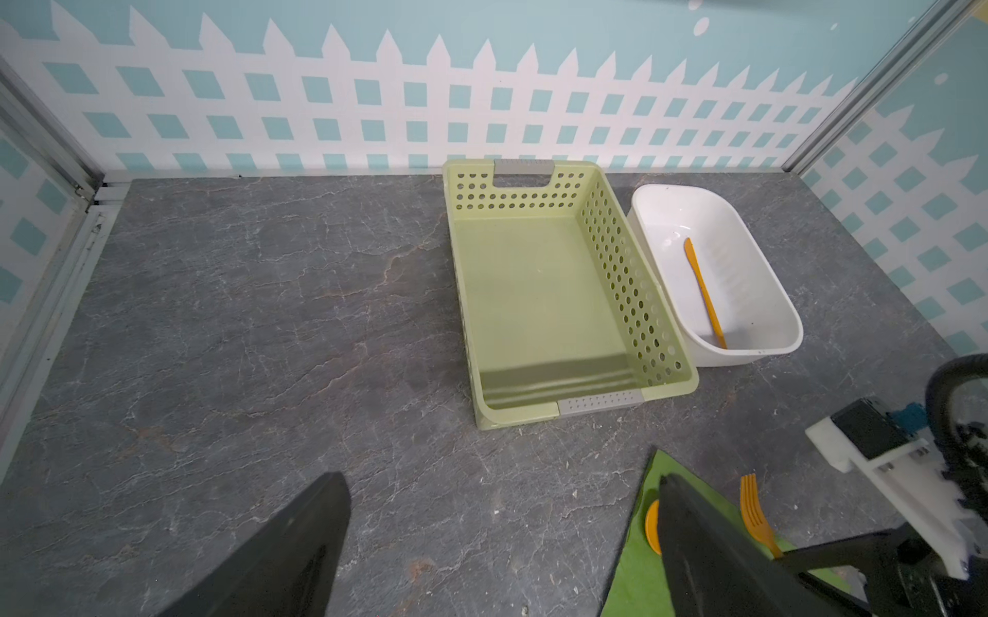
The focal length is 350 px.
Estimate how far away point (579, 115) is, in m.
0.545
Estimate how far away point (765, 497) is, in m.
0.359
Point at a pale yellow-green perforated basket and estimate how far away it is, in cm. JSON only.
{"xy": [535, 293], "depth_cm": 43.4}
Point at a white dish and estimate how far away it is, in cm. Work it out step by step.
Pixel: (749, 266)
Edges: (677, 185), (754, 361)
Span in the image = sqrt((754 - 677)^2 + (361 - 185)^2) = 192 px
Actual span: about 25.5 cm
Distance = focal length * actual span / span in the image = 350 * 25.5 / 192 = 46.5 cm
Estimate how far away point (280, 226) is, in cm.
42.6
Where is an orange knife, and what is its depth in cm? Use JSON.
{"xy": [705, 293], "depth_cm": 47.8}
